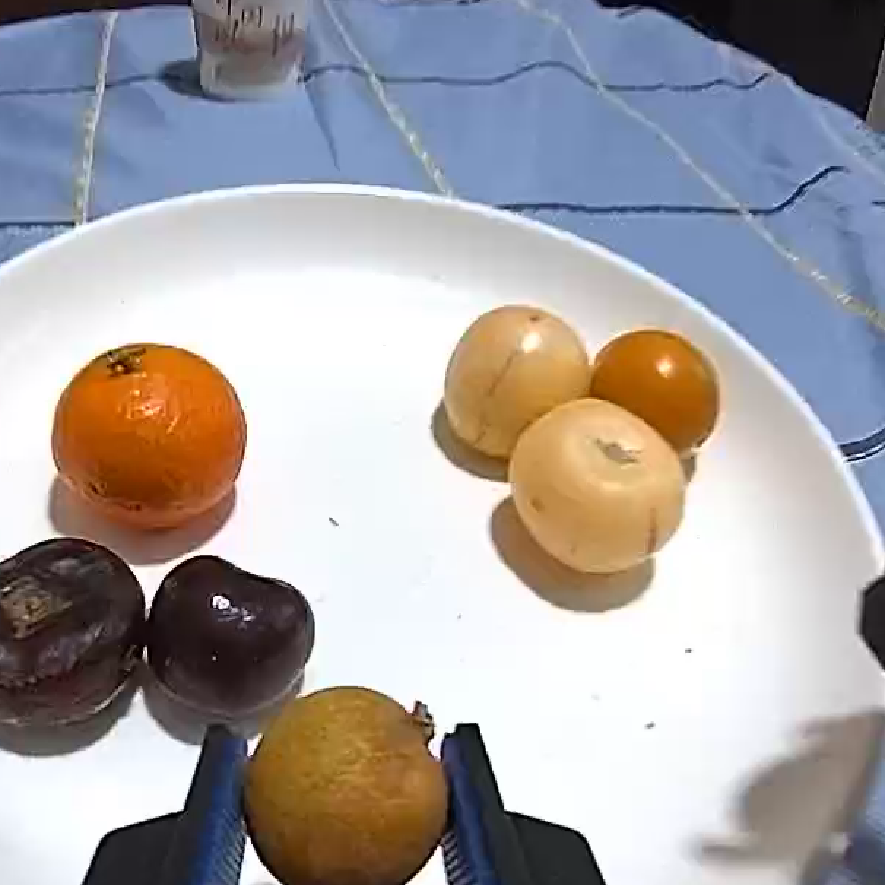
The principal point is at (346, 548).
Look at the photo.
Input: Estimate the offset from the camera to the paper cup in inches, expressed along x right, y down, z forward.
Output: (-1.7, -10.2, 15.4)
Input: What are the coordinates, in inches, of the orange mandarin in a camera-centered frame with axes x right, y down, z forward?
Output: (-1.6, -0.9, 7.6)
